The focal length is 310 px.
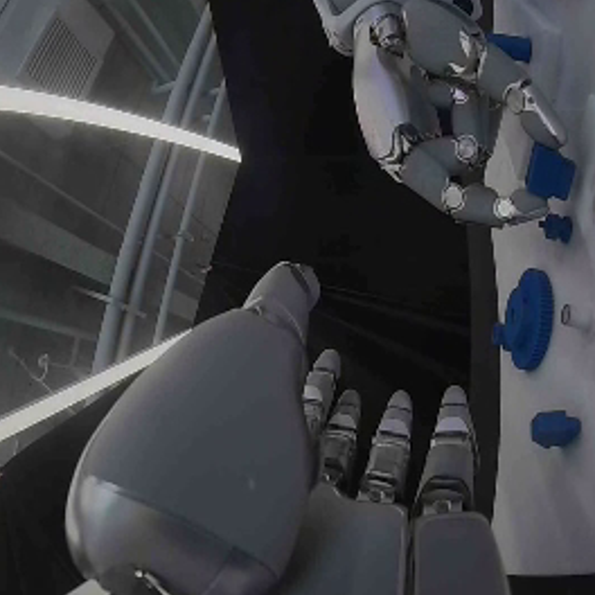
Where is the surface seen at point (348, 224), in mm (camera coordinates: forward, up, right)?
(1281, 245, 216)

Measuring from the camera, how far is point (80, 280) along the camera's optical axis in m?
2.037

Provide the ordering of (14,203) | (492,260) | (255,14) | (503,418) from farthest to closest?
(14,203), (255,14), (492,260), (503,418)

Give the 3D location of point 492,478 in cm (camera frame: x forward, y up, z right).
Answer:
(23.7, -13.0, 18.2)

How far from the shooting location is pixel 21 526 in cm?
56.1

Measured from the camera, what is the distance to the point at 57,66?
5.394 ft

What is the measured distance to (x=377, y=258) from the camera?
119.9cm

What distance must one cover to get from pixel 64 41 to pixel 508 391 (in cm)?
299.6

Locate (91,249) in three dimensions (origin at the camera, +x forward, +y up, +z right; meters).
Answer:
(2.066, 0.312, -1.631)

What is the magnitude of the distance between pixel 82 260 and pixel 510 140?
8.515ft

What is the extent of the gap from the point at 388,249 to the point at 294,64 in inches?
31.58

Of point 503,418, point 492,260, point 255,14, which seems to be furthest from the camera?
point 255,14

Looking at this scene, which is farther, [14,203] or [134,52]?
[134,52]

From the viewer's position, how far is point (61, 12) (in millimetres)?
1577

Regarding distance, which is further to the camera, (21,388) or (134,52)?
(134,52)

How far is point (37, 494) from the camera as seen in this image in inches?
25.46

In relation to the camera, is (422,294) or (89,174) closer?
(422,294)

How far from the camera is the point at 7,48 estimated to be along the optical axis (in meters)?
1.263

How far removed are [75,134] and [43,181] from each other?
41.9 centimetres

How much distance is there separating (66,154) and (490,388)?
2733 millimetres

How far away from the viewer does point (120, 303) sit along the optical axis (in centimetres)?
199.9

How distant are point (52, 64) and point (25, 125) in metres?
0.454

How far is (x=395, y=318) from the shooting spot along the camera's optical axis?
1117 mm
